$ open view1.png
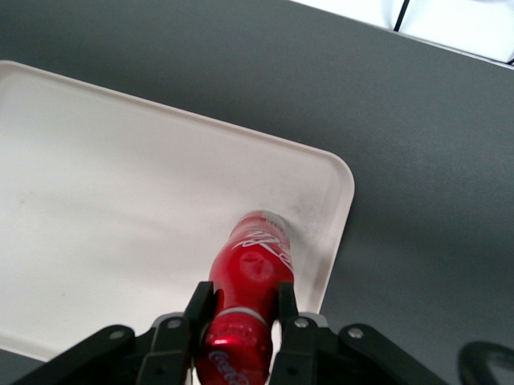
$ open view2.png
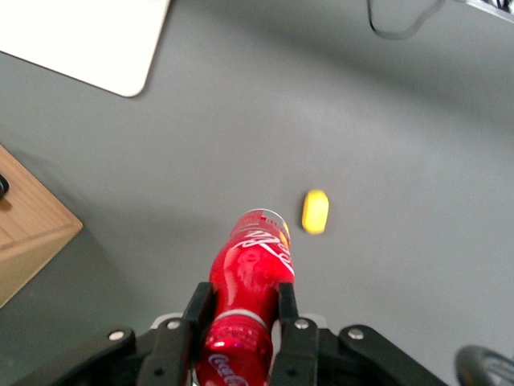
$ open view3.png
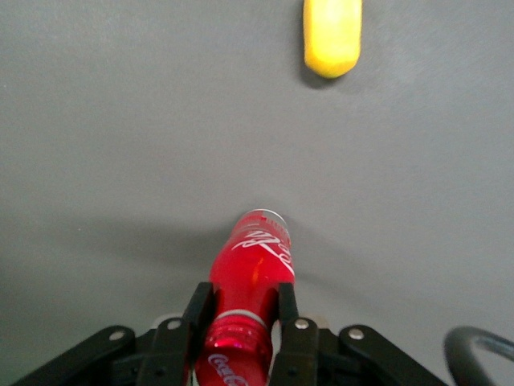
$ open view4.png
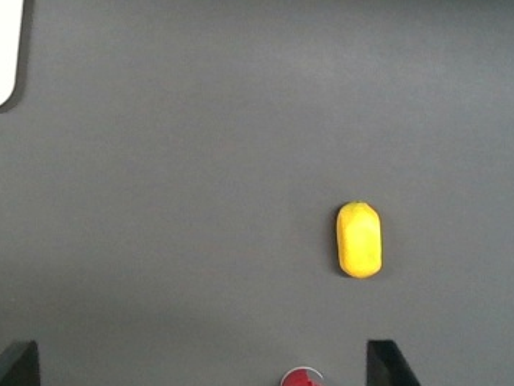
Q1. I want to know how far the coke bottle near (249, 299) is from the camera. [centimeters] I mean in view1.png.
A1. 13.3 centimetres, roughly.

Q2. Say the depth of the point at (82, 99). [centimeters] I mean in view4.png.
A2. Close to 60.7 centimetres.

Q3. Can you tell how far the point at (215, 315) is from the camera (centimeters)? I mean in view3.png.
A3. About 12.9 centimetres.

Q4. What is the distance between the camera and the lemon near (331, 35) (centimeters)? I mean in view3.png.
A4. It's roughly 24.1 centimetres from the lens.

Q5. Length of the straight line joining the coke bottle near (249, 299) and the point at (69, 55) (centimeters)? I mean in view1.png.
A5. They're about 30.8 centimetres apart.

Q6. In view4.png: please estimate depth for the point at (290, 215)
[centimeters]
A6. It's 63.4 centimetres away.

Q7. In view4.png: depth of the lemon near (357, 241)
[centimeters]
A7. Somewhere near 59.8 centimetres.

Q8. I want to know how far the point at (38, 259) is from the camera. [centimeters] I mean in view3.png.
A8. Around 32.4 centimetres.

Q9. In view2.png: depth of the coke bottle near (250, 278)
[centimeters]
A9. About 14.4 centimetres.

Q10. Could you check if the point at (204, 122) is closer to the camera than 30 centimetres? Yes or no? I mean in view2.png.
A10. no

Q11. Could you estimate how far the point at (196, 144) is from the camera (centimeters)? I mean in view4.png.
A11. Its depth is about 61.9 centimetres.

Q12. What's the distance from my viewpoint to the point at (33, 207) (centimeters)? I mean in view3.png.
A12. Depth: 31.5 centimetres.

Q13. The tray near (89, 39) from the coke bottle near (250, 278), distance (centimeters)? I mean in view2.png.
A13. Estimated: 64.2 centimetres.

